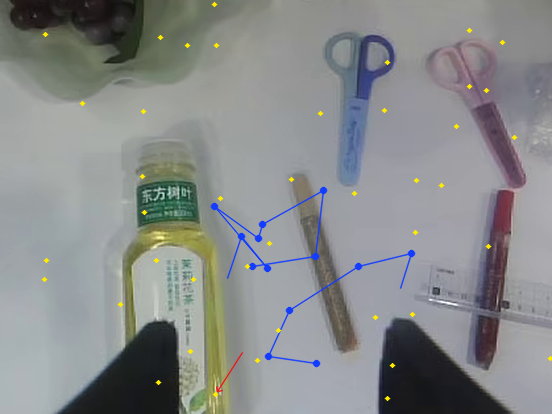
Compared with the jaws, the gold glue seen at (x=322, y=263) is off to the right.
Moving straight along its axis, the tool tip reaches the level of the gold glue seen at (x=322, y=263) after 30.6 centimetres.
